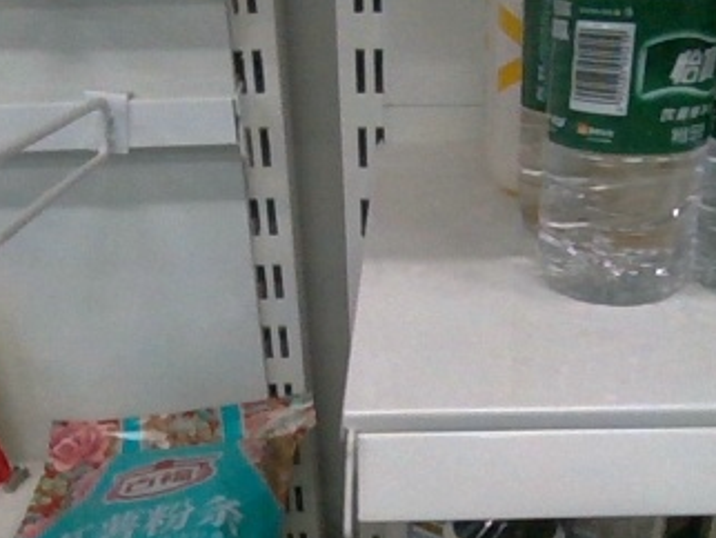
the surface at (121, 16) observed depth	23.0 in.
the surface at (365, 363) camera distance	12.6 in.
camera range to the surface at (519, 201)	19.2 in.
